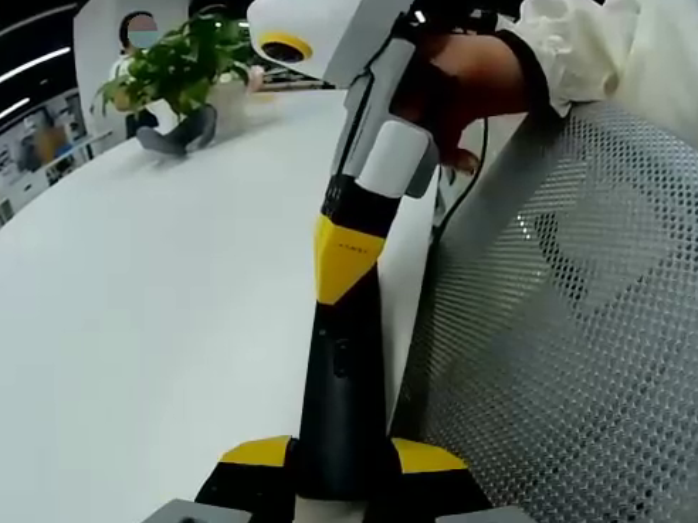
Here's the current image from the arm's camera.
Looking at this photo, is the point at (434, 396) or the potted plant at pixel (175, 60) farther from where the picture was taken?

The potted plant at pixel (175, 60).

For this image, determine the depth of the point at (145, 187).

It's roughly 384mm from the lens.

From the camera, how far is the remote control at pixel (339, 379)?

It's roughly 130mm from the lens.

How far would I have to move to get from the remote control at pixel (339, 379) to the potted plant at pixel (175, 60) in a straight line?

667mm

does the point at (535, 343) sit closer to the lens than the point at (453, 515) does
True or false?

False.

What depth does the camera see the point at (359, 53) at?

Somewhere near 123mm.

